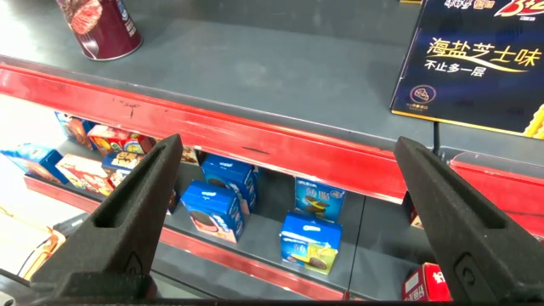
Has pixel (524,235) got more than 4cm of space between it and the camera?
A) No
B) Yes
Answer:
B) Yes
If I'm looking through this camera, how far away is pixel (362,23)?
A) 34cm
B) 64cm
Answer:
A) 34cm
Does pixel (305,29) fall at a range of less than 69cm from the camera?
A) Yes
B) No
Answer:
A) Yes
